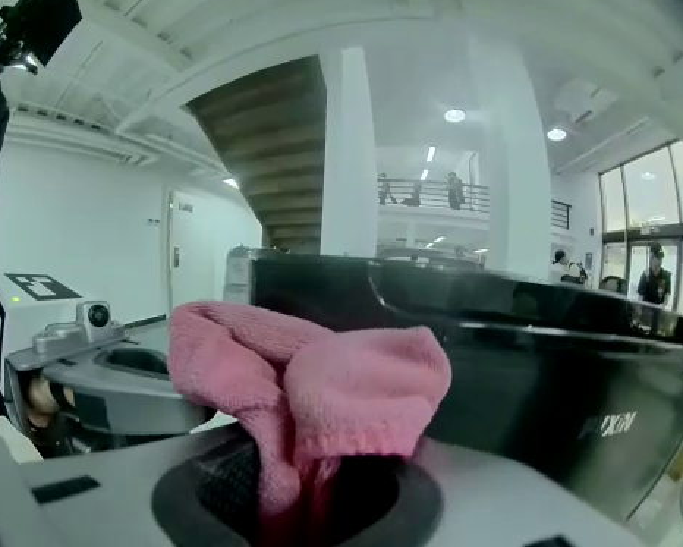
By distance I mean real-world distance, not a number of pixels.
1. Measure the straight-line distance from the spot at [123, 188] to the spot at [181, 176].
About 1.0 meters.
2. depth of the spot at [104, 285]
About 1.8 meters.
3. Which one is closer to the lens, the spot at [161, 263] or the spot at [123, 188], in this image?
The spot at [123, 188].
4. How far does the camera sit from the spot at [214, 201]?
About 3.7 meters.
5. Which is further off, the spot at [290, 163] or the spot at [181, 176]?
The spot at [181, 176].
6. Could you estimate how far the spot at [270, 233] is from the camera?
About 3.3 meters.
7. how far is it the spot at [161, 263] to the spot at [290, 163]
About 2.4 meters.
